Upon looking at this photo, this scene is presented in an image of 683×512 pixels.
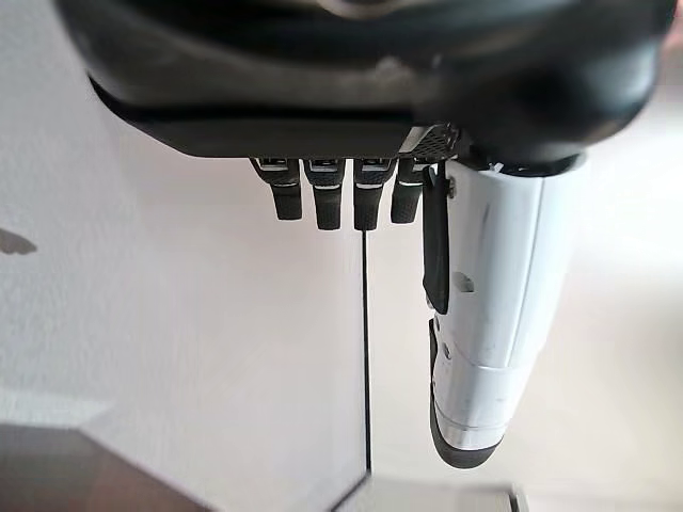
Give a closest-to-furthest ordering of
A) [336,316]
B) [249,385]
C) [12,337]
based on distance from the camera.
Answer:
[12,337] < [249,385] < [336,316]

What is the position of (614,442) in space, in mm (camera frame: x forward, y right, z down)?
(1219, 934, 676)

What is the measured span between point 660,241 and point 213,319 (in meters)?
1.43

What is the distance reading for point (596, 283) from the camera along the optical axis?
1218 millimetres

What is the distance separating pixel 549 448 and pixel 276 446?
3.296 feet

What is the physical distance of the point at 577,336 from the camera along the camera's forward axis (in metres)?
1.24

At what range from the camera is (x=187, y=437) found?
771mm

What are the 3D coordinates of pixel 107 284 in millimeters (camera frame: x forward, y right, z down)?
(652, -461, 61)

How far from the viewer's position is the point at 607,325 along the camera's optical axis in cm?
121.7

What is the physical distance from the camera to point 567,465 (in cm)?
126.4

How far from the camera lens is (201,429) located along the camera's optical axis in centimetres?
80.4

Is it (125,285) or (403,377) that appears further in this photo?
(403,377)

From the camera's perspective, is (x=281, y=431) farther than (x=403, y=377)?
No

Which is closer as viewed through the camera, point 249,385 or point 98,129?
point 98,129

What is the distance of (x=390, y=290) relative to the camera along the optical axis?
4.810 feet

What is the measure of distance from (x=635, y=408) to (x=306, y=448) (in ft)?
3.76

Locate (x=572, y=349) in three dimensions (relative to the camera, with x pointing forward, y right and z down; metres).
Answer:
(1.251, 0.803, 0.353)

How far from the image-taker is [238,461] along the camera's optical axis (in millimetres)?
891

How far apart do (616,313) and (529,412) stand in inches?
18.75

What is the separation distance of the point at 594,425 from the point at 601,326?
35.8cm

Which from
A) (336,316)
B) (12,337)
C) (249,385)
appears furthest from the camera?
(336,316)

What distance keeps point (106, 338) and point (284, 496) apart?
0.73 metres

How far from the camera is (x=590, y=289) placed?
122.5 cm
